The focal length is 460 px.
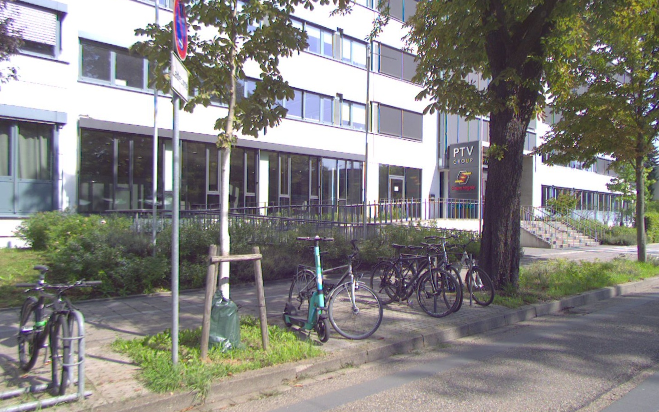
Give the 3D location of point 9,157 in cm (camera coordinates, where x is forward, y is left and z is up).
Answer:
(1258, 874, 127)

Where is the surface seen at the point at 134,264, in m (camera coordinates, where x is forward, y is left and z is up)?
(8.58, 3.67, -1.06)

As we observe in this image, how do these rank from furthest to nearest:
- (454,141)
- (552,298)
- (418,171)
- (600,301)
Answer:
(418,171) → (454,141) → (600,301) → (552,298)

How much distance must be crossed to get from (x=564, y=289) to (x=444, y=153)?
1831 cm

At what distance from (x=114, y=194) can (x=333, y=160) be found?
1008 centimetres

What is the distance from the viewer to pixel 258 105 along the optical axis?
6114 mm

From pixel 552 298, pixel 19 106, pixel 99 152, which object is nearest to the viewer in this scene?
pixel 552 298

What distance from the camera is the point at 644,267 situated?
12757mm

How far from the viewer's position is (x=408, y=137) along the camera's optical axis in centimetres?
2529

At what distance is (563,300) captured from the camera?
8.42 m

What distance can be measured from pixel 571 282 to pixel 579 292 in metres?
0.92

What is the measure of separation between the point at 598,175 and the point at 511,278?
1572 inches

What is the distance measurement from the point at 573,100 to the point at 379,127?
411 inches

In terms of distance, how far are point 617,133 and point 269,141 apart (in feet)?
41.6

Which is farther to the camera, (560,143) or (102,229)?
(560,143)

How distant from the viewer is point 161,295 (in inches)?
333

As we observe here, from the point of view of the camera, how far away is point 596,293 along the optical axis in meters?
9.33

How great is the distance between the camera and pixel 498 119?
877cm

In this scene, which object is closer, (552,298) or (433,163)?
(552,298)

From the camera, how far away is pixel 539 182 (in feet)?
115

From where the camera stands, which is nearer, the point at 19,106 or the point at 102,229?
the point at 102,229

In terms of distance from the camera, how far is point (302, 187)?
28005mm

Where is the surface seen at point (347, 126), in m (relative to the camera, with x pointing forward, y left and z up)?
(22.42, -0.87, 3.71)
